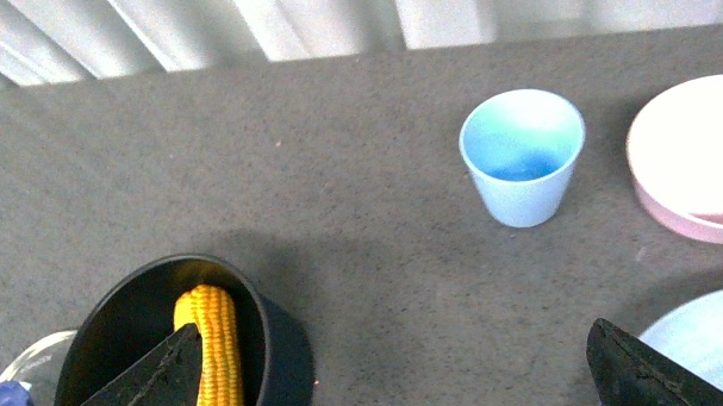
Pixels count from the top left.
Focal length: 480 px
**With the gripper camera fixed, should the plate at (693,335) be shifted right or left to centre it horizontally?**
Left.

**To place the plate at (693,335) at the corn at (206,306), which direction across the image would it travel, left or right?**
Left.

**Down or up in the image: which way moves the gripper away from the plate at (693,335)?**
Up.

